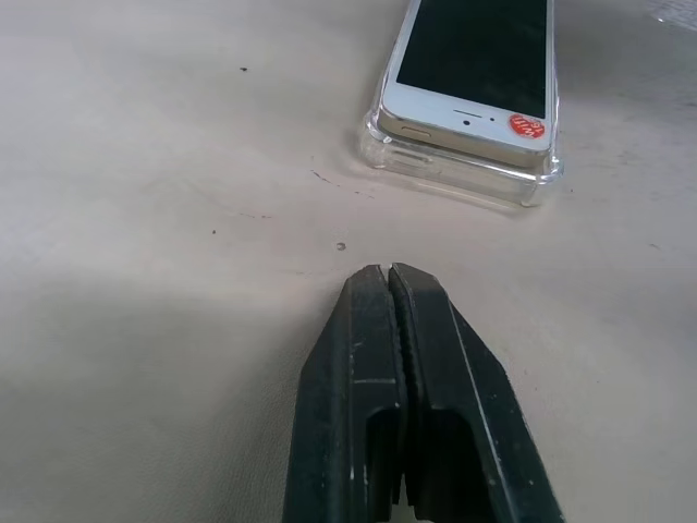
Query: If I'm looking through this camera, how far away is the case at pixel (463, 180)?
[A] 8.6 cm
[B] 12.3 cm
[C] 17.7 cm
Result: [B] 12.3 cm
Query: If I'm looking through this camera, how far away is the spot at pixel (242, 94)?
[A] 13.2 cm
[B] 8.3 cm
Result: [A] 13.2 cm
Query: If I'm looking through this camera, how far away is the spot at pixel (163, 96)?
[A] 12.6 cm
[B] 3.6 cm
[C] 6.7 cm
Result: [A] 12.6 cm
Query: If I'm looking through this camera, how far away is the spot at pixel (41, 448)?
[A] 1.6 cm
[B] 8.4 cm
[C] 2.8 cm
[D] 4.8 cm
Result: [B] 8.4 cm
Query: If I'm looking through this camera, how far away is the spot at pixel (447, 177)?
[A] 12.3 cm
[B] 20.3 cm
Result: [A] 12.3 cm
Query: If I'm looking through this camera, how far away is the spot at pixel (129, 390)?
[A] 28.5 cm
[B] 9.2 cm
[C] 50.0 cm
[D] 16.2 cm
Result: [B] 9.2 cm
